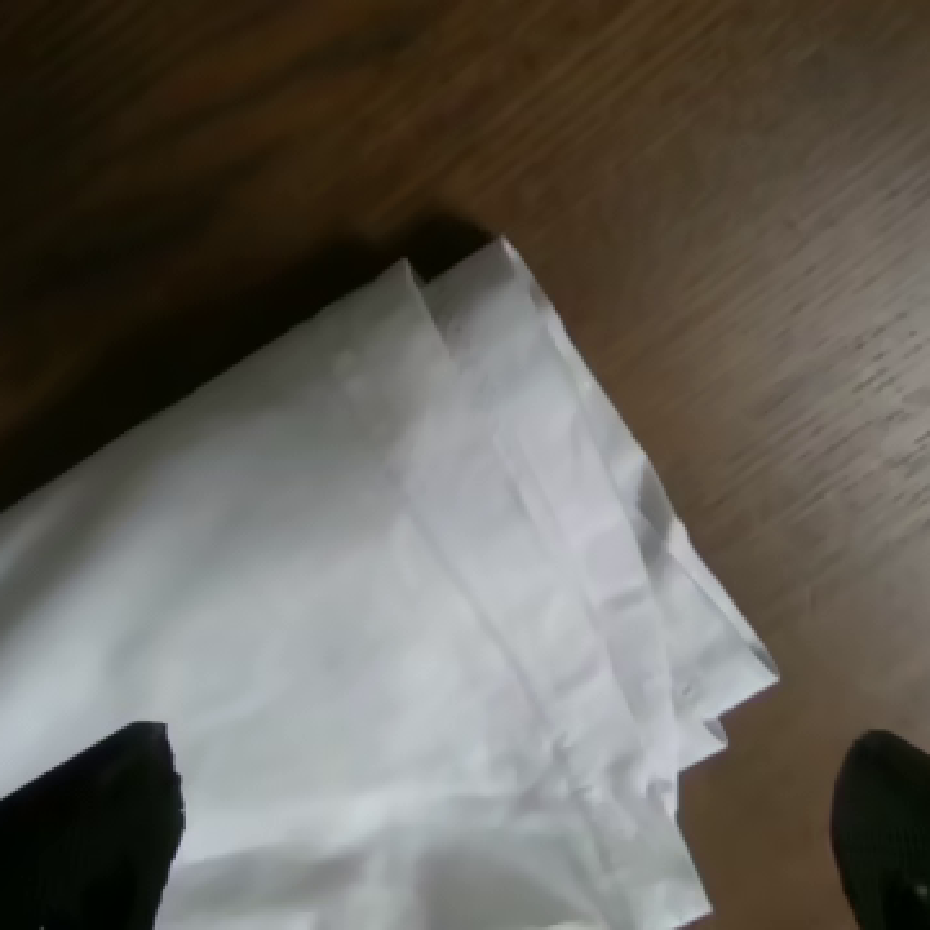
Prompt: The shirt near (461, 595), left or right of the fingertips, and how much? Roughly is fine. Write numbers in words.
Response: one centimetre to the left

